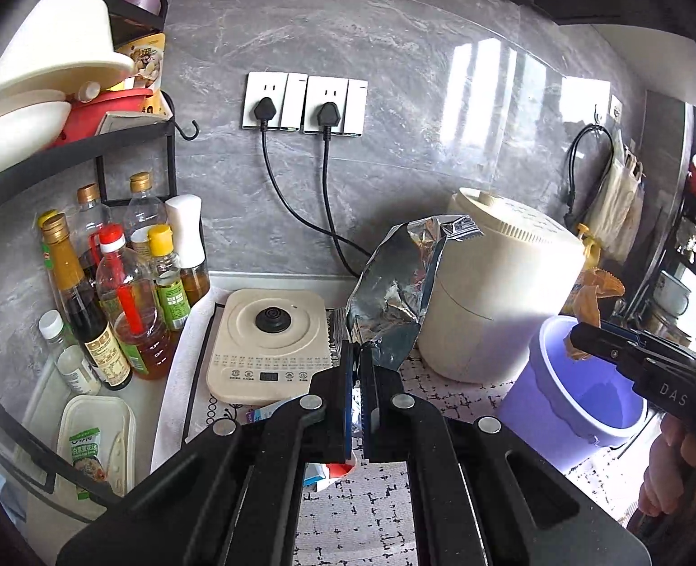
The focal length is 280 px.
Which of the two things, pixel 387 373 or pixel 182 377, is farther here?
pixel 182 377

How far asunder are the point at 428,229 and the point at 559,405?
0.219m

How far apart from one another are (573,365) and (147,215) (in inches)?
26.00

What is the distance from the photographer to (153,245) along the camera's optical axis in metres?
0.294

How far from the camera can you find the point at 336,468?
26.0 cm

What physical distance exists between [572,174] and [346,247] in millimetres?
536

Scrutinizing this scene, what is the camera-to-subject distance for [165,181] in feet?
1.143

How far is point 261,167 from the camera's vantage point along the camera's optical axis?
1.255 feet

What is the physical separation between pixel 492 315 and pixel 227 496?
0.338 metres

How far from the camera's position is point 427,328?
404 millimetres

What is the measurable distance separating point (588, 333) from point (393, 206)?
370 mm

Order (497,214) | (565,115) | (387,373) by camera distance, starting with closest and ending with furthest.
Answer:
1. (387,373)
2. (497,214)
3. (565,115)

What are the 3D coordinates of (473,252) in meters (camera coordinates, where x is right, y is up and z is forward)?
(0.149, 0.036, 0.307)

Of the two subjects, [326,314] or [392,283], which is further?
[326,314]

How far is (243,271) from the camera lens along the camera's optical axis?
47.8cm

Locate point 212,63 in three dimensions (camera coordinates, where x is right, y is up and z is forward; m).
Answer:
(-0.200, 0.316, 0.273)

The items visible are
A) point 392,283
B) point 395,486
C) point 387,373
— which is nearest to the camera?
point 387,373

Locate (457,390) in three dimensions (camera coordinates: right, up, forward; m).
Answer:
(0.167, -0.165, 0.381)

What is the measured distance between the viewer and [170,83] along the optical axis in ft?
0.892

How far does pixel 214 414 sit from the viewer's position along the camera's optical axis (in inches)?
11.74

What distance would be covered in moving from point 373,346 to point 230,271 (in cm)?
42.1

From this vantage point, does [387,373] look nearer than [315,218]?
Yes

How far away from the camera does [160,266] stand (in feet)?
1.036
